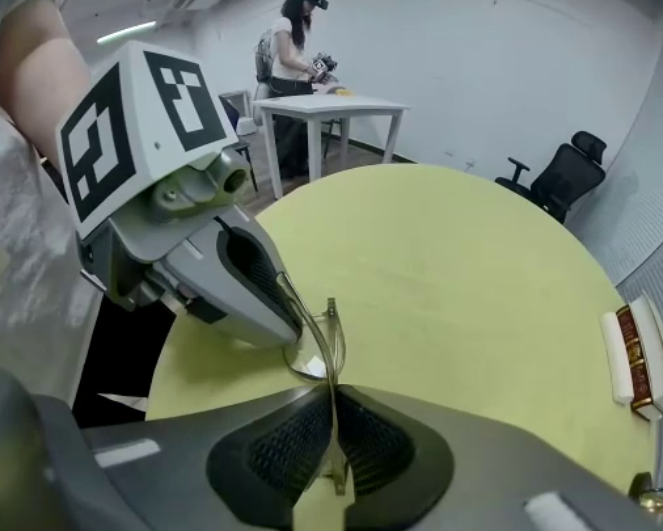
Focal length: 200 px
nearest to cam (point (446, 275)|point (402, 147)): point (446, 275)
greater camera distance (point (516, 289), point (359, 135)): point (359, 135)
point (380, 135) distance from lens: 230.9 centimetres
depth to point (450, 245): 25.8 centimetres
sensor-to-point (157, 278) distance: 9.1 centimetres
